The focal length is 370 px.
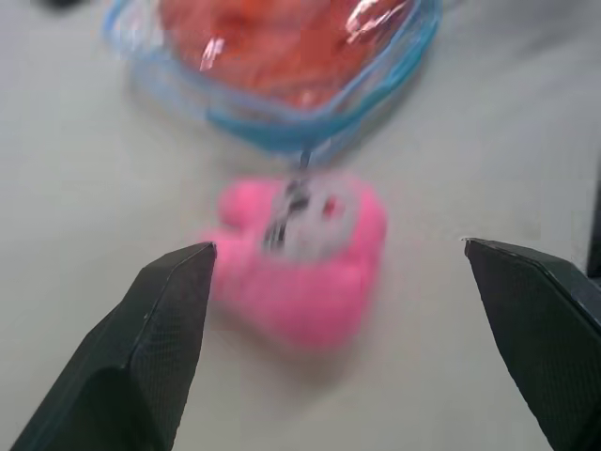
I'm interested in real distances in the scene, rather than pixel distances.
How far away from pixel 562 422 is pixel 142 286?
0.080 meters

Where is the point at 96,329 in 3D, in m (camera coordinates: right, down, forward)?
(-0.035, 0.018, 0.063)

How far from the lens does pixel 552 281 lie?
0.068 m

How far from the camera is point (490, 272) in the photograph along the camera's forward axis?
0.089 meters

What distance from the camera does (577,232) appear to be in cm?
21.9

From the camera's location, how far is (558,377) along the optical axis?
66 mm

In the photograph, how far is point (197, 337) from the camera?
0.276 feet

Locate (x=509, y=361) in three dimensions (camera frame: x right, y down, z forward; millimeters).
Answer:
(46, 29, 81)

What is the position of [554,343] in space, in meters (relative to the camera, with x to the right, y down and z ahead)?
(0.046, 0.021, 0.067)

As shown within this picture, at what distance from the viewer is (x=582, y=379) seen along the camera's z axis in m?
0.061

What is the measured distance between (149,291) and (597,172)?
0.940 feet

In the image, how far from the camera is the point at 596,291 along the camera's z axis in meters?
0.066

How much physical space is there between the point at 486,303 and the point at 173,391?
0.244 feet

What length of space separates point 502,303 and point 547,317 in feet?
0.051

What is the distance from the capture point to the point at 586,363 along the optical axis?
6.1 centimetres

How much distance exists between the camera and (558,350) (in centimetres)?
6.6

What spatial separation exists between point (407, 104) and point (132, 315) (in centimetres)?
25.2

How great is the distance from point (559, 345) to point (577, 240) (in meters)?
0.191
